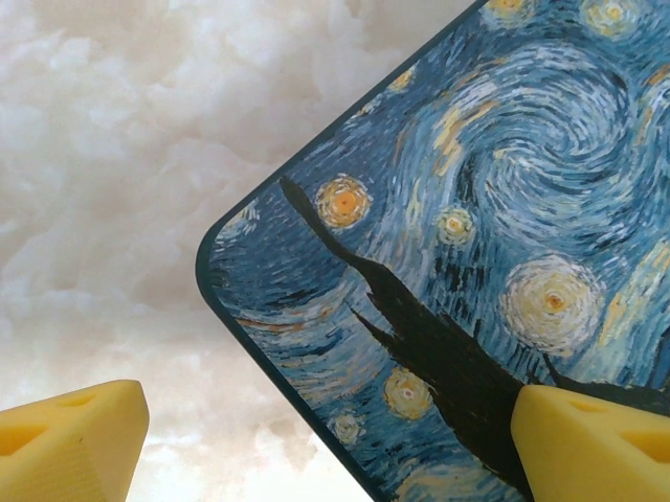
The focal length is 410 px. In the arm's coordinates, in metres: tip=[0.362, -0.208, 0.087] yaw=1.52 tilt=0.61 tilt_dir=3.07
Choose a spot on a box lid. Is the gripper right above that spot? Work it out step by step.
Box lid: pixel (471, 261)
Spot straight below the gripper: (330, 382)
Error right in the image ≈ 0.043 m
Error up in the image ≈ 0.036 m
Image right, in the arm's axes = (cos(yaw), sin(yaw)) = (cos(1.52), sin(1.52)) = (0.051, 0.999)
Image up, in the arm's axes = (-sin(yaw), cos(yaw)) = (-0.999, 0.051)
Move = error right * image right + error up * image up = 0.043 * (0.051, 0.999) + 0.036 * (-0.999, 0.051) = (-0.034, 0.045) m
Target = tip + move = (0.362, -0.208) + (-0.034, 0.045) = (0.328, -0.163) m
Length of the move = sqrt((-0.034)^2 + 0.045^2) = 0.056 m
Lined up (within 0.02 m)? 0.056 >= 0.02, so no
